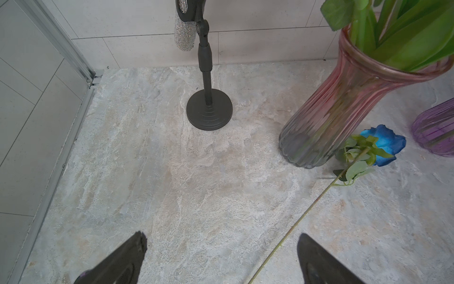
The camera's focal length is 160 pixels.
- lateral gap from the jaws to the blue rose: Right 31.3 cm
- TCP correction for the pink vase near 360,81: Right 14.9 cm / up 7.1 cm
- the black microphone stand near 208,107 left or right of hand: Left
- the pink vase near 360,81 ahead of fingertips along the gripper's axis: 12.0 cm
